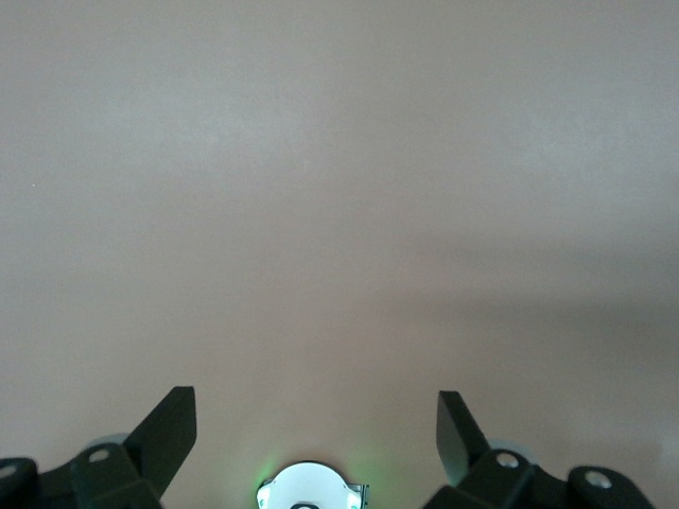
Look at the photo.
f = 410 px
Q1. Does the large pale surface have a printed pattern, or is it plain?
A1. It is plain, with only soft reflections and faint shadows on it.

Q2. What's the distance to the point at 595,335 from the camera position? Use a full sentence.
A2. Seen from the camera, the point at 595,335 lies at a depth of 678 mm.

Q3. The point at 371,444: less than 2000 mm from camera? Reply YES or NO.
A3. YES

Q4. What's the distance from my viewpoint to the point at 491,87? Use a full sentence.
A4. The point at 491,87 is at a depth of 608 mm.

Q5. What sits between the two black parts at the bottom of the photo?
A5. a white rounded piece

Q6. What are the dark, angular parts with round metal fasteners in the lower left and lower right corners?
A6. They are the fingers of a gripper.

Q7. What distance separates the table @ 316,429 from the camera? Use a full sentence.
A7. The camera is separated from the table @ 316,429 by 722 mm.

